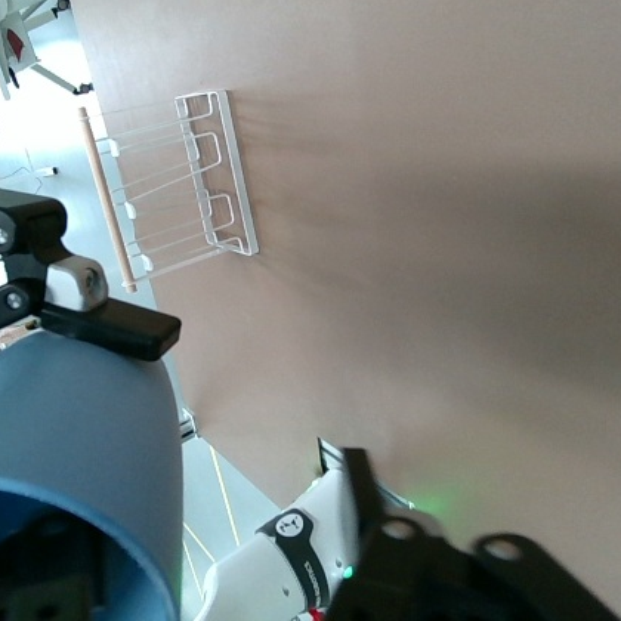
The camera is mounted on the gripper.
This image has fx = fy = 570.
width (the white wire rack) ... 19 centimetres.
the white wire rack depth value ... 99 centimetres.
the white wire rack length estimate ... 28 centimetres.
